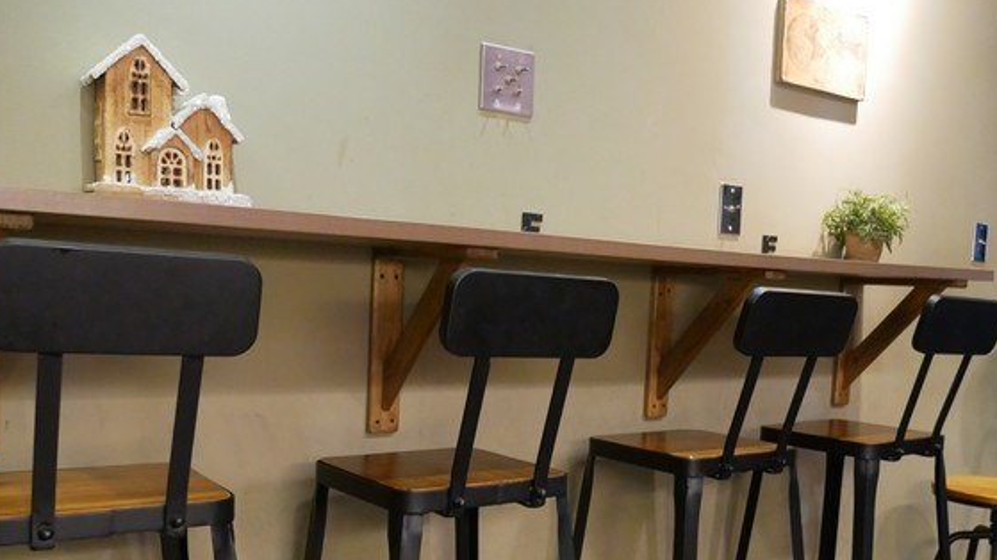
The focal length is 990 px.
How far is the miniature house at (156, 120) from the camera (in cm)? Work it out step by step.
Endpoints: (142, 34), (143, 193)
Actual size ≈ 22.7 cm
Size in pixels = √((143 - 142)² + (193 - 34)²) = 159 px
Distance from the camera = focal length × actual size / size in pixels = 990 × 22.7 / 159 = 141.3 cm
